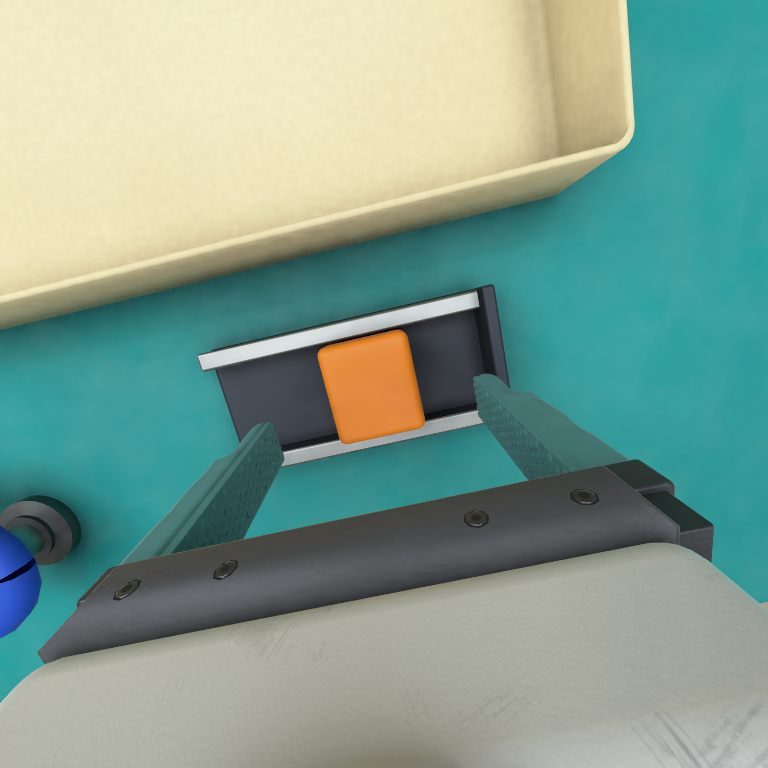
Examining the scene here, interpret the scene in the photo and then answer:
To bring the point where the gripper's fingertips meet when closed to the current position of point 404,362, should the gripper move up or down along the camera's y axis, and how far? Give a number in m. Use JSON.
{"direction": "up", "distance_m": 0.032}

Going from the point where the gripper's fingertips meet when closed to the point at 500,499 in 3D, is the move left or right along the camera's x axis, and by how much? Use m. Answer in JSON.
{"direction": "right", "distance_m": 0.028}

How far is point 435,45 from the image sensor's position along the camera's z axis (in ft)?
0.650

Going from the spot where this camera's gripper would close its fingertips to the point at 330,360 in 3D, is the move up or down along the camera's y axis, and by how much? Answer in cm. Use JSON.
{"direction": "up", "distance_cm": 3.3}

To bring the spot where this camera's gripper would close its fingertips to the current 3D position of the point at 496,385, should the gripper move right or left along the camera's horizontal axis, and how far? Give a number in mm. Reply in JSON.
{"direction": "right", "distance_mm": 57}

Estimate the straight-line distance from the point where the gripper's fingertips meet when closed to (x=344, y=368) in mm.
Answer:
36

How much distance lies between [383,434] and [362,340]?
59 millimetres

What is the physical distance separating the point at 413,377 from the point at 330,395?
5.1 cm

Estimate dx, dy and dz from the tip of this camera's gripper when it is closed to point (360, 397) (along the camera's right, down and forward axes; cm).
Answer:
(-1.0, -1.1, 1.6)

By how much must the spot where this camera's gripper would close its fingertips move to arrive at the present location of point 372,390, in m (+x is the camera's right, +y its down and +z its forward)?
(-0.002, -0.015, 0.015)

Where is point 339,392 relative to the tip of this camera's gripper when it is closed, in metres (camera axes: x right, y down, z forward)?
(-0.022, -0.014, 0.015)

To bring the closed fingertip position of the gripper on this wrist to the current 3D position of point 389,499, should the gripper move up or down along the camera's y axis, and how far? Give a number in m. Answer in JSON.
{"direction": "down", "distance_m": 0.071}

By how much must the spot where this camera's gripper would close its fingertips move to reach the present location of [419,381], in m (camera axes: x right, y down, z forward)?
(0.029, -0.021, 0.051)

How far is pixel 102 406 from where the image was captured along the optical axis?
246 millimetres

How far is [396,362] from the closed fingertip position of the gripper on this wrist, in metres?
0.036

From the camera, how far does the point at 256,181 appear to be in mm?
213

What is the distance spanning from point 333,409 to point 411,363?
0.179 ft

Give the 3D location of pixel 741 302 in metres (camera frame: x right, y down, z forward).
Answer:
(0.248, -0.057, 0.233)

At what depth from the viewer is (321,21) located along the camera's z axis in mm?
196

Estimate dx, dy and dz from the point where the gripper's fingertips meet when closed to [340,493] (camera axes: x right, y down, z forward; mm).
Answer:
(-30, 66, 77)
